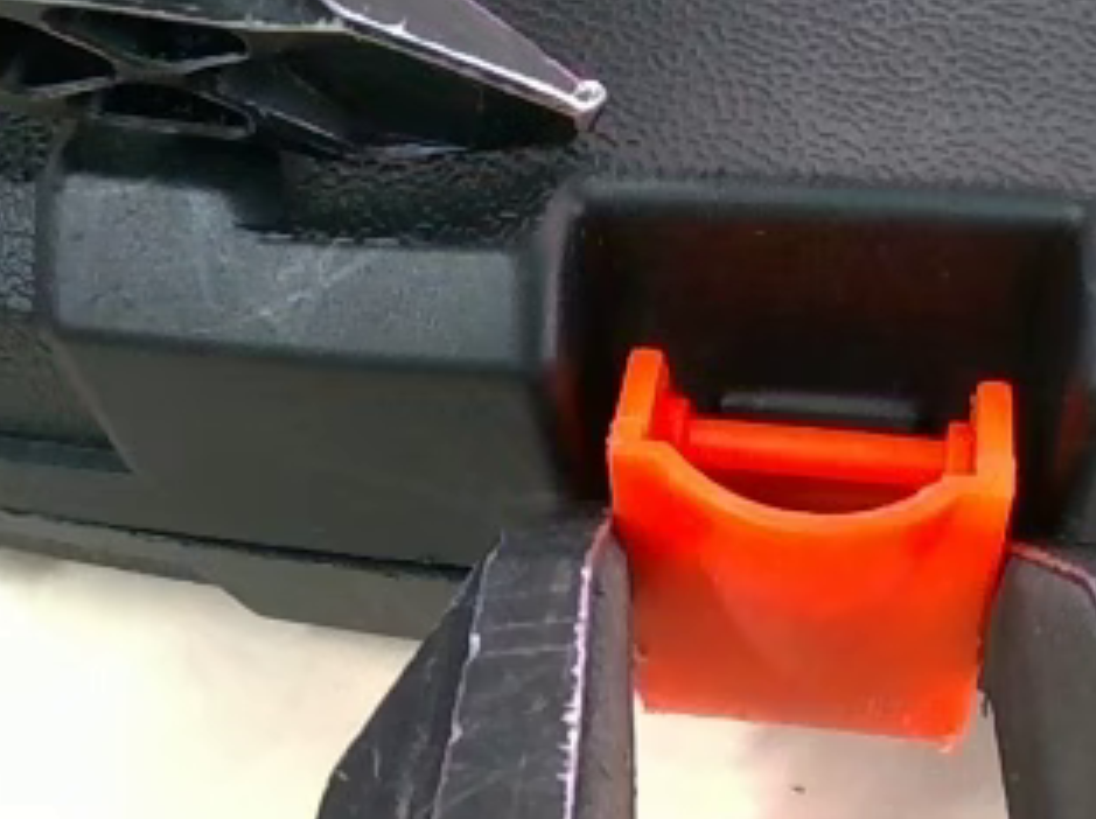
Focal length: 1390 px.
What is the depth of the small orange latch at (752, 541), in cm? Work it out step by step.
True size: about 2.6 cm
Opposite edges: (616, 529), (1000, 564)
Size in the image = sqrt((1000 - 616)^2 + (564 - 529)^2) = 386 px
Distance from the camera = focal length * true size / size in the image = 1390 * 2.6 / 386 = 9.4 cm
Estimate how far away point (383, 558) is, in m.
0.119
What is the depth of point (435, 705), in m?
0.072
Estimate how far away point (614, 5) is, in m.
0.108
